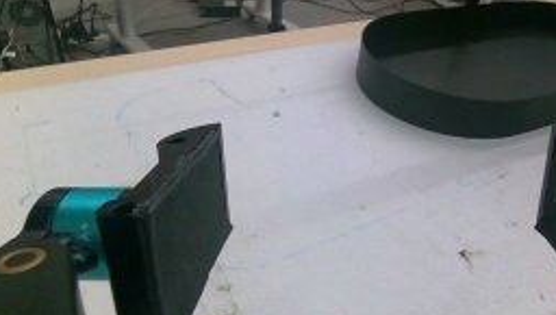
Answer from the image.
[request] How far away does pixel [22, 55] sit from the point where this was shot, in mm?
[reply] Depth: 1481 mm.
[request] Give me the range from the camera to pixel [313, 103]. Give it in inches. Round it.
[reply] I'd say 13 in.
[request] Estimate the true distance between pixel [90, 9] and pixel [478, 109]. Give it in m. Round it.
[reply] About 1.93 m, straight-line.
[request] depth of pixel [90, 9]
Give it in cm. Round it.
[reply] Somewhere near 193 cm.
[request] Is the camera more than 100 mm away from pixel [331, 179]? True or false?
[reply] true
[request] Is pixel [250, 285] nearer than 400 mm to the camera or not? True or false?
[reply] true
